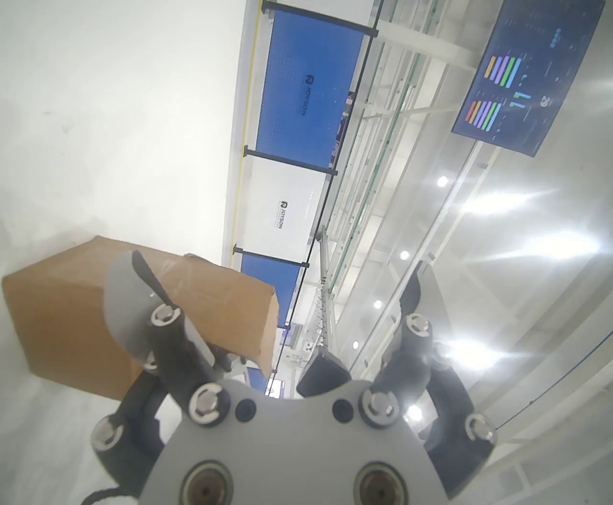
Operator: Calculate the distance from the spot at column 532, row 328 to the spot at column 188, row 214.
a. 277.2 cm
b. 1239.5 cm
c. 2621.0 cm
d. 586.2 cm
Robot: d.
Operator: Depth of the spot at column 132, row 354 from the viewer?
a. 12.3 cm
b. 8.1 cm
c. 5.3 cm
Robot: b.
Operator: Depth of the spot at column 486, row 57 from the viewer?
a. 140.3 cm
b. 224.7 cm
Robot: b.
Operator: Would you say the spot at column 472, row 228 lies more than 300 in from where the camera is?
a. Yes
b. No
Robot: b.
